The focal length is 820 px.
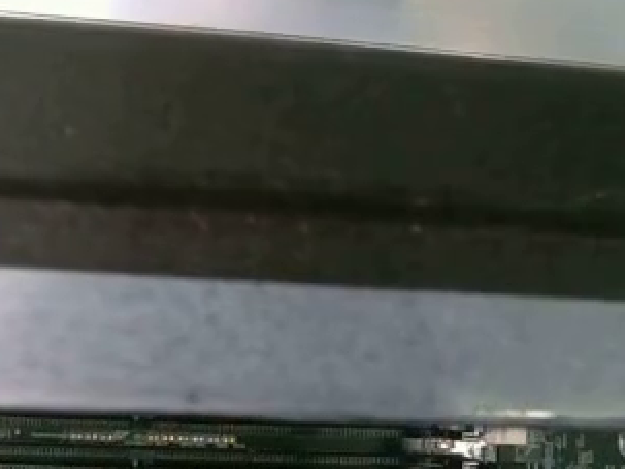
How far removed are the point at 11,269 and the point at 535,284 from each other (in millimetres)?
26

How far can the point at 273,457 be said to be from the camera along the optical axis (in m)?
0.183

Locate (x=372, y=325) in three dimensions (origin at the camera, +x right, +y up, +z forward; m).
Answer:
(0.003, -0.004, 0.041)

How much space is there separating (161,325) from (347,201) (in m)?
0.011

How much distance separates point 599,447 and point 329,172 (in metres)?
0.183

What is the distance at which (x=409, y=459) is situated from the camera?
0.614ft

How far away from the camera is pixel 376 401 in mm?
40

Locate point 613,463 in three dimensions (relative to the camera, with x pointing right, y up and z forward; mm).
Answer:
(72, -55, 201)

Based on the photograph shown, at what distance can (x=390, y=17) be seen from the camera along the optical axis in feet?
0.779

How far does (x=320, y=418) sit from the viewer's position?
0.040m

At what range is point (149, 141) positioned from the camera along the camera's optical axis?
0.126 feet

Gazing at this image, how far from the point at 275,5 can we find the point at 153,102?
0.659 feet

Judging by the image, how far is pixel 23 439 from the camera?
17.3 centimetres

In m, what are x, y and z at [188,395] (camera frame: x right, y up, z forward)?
(-0.006, -0.008, 0.038)

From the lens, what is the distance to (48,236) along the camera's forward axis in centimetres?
3.8

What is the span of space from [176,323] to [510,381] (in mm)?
17

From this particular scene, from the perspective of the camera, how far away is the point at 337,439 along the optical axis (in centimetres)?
18.6
